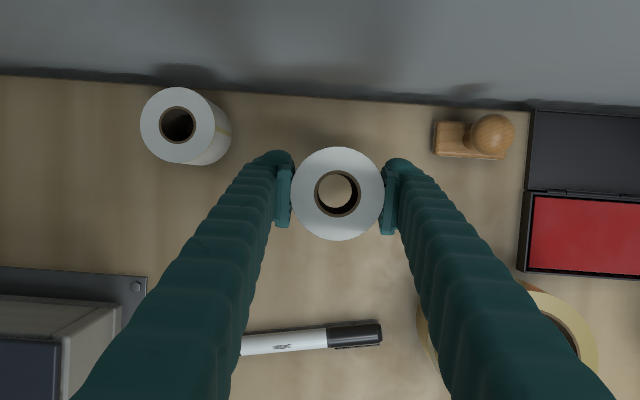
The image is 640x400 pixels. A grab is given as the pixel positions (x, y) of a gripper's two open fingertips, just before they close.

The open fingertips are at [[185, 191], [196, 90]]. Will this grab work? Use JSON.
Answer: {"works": false, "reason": "blocked"}

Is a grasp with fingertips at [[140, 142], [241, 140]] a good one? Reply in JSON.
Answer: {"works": true}

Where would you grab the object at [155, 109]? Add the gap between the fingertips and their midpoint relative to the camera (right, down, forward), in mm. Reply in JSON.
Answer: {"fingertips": [[137, 136], [243, 126]], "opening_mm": 89, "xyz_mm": [-108, -57, 367]}

